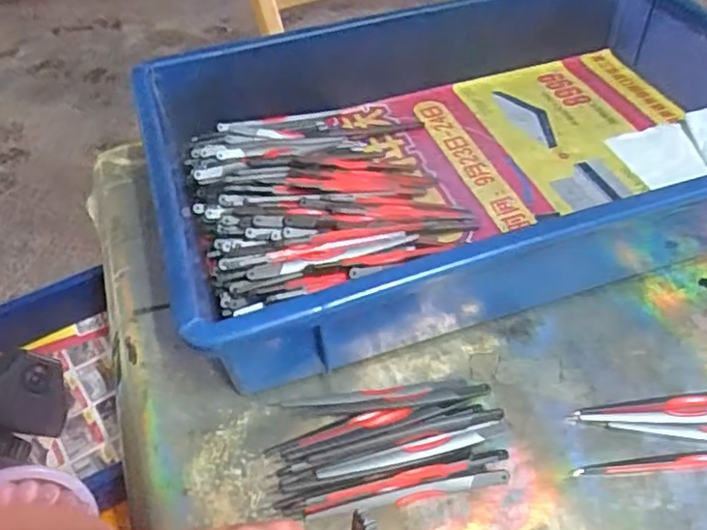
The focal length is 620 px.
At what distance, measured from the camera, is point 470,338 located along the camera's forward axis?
0.371 metres

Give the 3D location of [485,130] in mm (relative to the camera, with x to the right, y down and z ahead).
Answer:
(108, -108, 518)

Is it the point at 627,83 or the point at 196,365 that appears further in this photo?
the point at 627,83

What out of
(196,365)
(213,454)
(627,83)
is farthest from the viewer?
(627,83)

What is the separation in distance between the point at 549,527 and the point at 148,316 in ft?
0.891

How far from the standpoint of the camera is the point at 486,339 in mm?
368

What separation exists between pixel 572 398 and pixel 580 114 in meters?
0.282

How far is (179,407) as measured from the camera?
355mm

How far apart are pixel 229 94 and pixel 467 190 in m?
0.215

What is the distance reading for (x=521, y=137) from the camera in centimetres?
50.5

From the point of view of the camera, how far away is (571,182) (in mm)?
458

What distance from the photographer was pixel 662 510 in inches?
11.21

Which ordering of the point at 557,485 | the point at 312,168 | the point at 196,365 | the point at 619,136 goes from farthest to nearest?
1. the point at 619,136
2. the point at 312,168
3. the point at 196,365
4. the point at 557,485

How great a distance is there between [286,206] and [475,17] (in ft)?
0.832

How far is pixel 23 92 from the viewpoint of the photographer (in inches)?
71.59

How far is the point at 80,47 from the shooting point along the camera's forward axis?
2.033m

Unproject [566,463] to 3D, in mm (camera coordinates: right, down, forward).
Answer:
(110, 102, 307)

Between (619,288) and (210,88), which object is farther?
(210,88)

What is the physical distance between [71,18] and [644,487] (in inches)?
91.90

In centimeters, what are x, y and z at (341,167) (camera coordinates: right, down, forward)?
(-0.7, -6.7, 44.7)

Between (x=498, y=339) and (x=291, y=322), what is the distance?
0.438 feet

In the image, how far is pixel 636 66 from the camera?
0.584 metres

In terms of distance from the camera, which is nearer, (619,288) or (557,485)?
(557,485)
